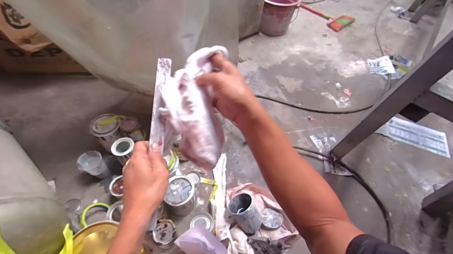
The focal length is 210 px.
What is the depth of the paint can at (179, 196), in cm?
71.7
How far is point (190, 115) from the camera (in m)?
0.326
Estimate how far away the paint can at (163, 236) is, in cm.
66.5
